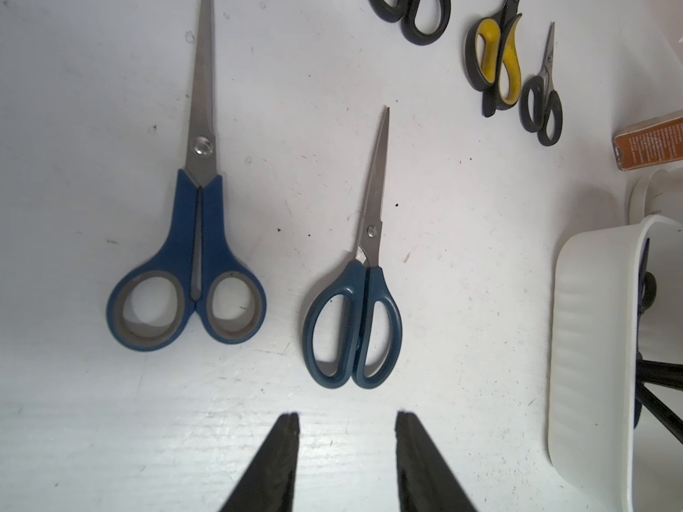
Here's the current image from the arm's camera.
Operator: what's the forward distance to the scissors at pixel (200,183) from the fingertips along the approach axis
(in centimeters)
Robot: 8.2 centimeters or so.
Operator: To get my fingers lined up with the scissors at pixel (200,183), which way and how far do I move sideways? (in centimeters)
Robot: Something like 7.3 centimeters to the left.
